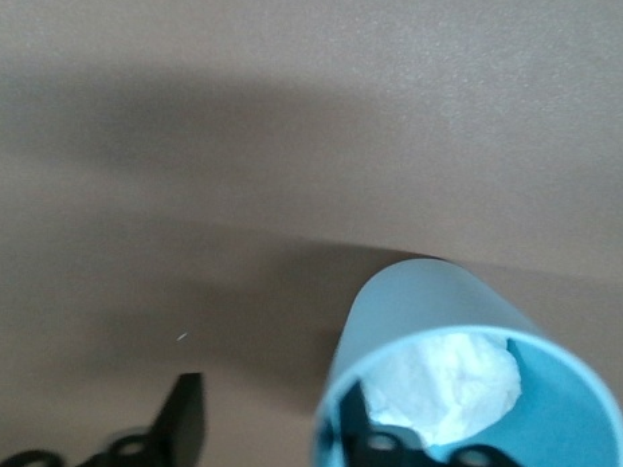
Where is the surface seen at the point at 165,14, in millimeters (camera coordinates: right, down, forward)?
(-51, -77, 178)

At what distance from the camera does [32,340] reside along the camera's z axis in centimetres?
21.6

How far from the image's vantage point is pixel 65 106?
18.9 cm

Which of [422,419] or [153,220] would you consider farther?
[153,220]

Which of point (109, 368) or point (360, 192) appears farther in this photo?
point (109, 368)

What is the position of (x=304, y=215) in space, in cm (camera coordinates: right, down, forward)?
(-0.3, -0.7, 19.6)

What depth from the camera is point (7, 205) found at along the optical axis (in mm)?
200

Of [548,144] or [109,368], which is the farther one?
[109,368]

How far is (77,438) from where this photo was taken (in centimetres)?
22.8

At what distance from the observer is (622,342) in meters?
0.205

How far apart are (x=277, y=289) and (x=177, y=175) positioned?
5.8 centimetres

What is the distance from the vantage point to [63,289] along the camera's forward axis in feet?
0.685

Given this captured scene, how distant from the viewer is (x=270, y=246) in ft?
0.656

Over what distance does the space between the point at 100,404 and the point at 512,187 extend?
0.190 metres

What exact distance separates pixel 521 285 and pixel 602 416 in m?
0.067

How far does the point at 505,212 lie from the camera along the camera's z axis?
0.631ft

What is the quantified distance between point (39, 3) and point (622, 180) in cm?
21.9

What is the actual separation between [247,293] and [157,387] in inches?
2.29

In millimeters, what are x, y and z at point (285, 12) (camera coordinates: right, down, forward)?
(-9, -77, 176)

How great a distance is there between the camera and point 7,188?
0.651 feet

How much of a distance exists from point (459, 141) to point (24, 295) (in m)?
0.182
